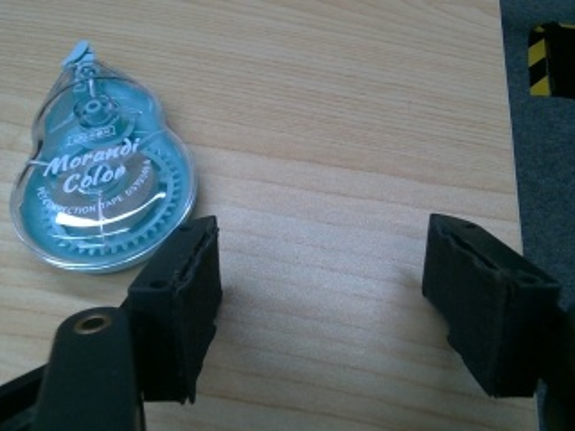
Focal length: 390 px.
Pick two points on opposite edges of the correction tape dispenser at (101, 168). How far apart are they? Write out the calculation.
Actual size ≈ 6.1 cm
Edge pixels: (36, 254), (155, 100)
Size in the image = √((155 - 36)² + (254 - 100)²) = 195 px
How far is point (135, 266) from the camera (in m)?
0.113
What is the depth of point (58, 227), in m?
0.108
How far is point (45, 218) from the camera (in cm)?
10.9
